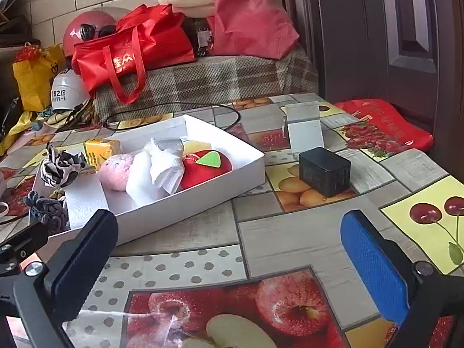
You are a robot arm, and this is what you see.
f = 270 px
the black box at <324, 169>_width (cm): 5.1
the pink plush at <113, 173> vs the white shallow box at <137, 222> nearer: white shallow box
